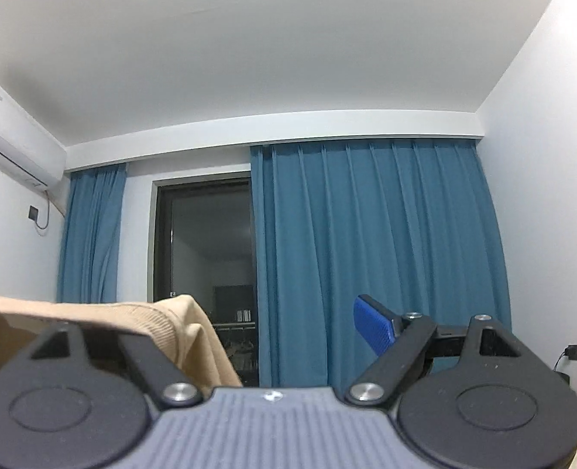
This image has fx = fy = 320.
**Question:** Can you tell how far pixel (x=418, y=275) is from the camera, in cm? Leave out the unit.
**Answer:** 192

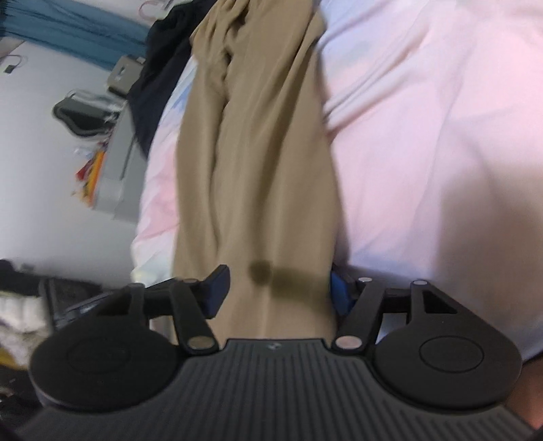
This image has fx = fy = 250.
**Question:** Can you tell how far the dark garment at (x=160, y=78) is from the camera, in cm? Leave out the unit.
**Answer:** 53

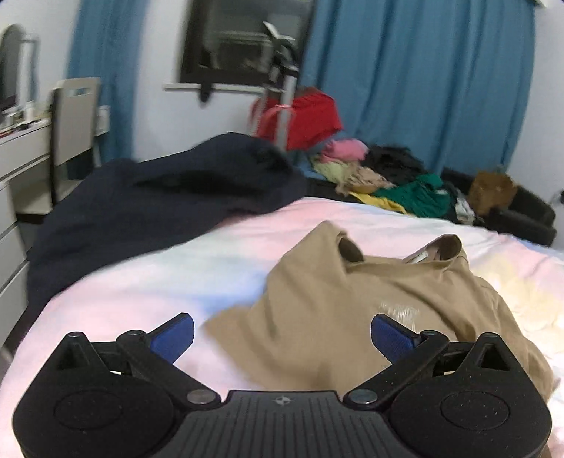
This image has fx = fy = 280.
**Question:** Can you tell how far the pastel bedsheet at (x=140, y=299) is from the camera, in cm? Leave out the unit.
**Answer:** 27

